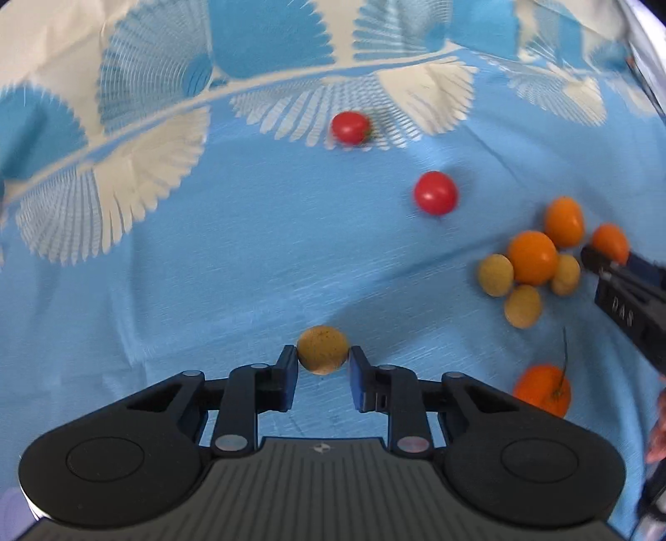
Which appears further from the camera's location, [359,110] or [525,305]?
[359,110]

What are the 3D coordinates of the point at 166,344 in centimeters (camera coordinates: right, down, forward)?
(-10.4, 4.3, 18.1)

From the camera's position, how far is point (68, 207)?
0.753ft

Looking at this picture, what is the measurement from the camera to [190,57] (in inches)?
9.62

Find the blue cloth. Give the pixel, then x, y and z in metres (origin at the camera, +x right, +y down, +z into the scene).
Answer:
[208, 271], at (-0.080, -0.005, 0.202)

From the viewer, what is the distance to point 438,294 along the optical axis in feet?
0.595

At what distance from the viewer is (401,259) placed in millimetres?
193

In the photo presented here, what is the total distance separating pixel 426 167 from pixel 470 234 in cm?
6.7

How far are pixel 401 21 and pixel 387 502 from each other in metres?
0.426

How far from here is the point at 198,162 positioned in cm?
25.1

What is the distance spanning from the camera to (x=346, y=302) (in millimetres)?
185

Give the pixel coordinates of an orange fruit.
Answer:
(610, 244)

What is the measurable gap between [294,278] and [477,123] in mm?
224

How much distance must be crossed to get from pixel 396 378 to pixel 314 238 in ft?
0.427

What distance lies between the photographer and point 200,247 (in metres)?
0.211

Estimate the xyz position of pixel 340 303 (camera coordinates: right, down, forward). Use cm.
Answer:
(0.9, 1.5, 18.5)

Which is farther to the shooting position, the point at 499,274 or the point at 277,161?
the point at 277,161

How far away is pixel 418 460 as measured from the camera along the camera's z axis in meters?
0.054

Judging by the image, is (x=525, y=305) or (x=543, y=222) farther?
(x=543, y=222)
